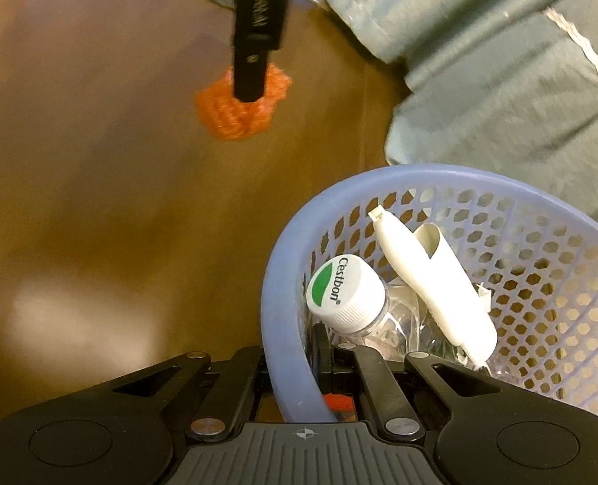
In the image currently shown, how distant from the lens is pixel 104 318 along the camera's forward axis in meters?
0.19

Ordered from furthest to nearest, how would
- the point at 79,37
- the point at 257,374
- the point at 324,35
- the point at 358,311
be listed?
the point at 324,35
the point at 79,37
the point at 358,311
the point at 257,374

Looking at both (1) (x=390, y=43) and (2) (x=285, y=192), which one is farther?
(1) (x=390, y=43)

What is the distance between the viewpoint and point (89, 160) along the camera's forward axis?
0.22 meters

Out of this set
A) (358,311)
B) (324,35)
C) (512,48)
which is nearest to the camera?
(358,311)

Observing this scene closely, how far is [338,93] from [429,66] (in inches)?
7.67

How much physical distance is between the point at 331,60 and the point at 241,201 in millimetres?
329

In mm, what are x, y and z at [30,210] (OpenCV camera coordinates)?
(-201, -23, 182)

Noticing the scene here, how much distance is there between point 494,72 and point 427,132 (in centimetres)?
13.8

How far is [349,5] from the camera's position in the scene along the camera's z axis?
0.51m

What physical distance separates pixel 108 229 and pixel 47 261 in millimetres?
54

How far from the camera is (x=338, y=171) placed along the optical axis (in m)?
0.36

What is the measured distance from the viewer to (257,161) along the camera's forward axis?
30.8 cm

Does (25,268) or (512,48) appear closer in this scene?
(25,268)

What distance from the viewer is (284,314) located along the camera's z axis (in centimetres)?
9.4

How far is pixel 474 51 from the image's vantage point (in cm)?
37.6

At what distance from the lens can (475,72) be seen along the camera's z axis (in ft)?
1.22

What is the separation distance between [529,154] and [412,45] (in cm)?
33.2

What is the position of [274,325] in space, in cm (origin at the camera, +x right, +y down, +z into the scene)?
(-0.7, 2.4, 9.1)

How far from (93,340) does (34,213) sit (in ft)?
0.34

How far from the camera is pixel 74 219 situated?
0.658ft

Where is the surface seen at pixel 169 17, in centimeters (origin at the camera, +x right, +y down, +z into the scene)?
(-16.9, -29.0, 32.5)

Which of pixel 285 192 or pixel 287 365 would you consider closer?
pixel 287 365
